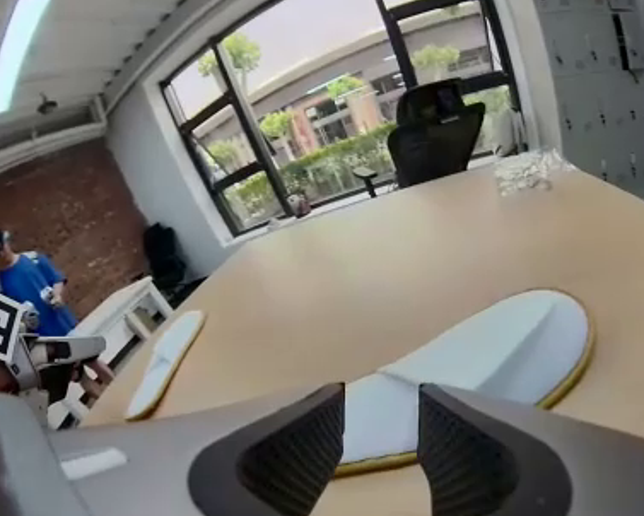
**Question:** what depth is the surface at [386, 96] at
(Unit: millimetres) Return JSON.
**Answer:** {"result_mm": 2124}

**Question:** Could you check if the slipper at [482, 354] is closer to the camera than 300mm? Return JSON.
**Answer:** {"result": true}

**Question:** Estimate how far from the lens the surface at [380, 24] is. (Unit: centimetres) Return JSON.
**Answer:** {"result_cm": 178.5}

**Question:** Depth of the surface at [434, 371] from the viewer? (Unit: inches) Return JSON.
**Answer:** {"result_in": 6.4}

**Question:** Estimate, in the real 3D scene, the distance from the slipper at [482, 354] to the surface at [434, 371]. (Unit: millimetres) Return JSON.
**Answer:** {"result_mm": 37}

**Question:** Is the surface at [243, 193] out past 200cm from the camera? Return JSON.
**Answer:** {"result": true}

